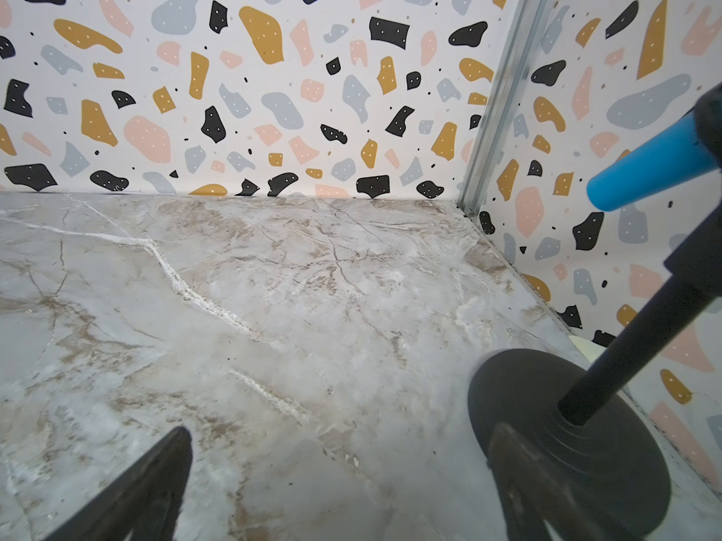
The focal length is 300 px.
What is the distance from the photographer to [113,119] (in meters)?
0.384

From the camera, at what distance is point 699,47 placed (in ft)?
0.828

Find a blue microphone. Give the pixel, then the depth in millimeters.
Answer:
(646,163), 154 millimeters

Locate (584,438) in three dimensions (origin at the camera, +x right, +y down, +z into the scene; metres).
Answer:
(0.137, 0.097, 0.197)

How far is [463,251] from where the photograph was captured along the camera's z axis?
38.2 cm

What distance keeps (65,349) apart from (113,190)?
0.314 metres

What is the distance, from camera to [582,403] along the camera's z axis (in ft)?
0.625

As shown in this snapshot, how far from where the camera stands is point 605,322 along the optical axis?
330 millimetres

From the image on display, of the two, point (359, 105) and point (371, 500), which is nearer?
point (371, 500)

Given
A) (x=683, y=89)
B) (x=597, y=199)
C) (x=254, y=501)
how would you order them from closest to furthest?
(x=254, y=501) < (x=597, y=199) < (x=683, y=89)

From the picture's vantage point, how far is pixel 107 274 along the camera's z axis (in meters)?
0.276

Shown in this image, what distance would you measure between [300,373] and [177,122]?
0.377 m

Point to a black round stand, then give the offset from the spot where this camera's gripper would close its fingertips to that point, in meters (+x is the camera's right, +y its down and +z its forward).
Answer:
(571,445), offset (0.133, 0.049, 0.098)

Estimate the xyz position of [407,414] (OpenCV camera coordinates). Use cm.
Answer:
(3.1, 9.2, 21.2)

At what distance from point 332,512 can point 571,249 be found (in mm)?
355

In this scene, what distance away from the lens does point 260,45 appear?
1.222 feet

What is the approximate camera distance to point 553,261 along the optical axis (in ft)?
1.278

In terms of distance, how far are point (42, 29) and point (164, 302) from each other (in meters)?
0.351

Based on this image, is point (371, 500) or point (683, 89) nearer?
point (371, 500)
